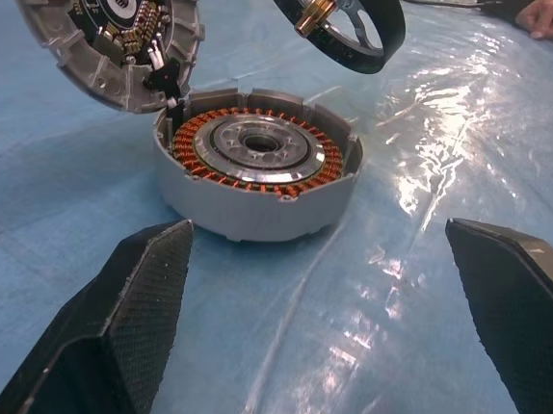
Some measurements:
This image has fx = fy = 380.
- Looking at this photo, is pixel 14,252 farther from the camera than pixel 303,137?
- Nope.
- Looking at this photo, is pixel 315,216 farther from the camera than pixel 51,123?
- Nope.
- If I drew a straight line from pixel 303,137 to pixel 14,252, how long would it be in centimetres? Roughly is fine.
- roughly 13cm
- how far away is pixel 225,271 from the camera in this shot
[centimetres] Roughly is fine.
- Looks like 15cm.
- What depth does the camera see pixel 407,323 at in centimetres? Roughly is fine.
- I'd estimate 15cm.
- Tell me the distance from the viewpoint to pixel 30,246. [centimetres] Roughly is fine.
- It's about 14cm away.
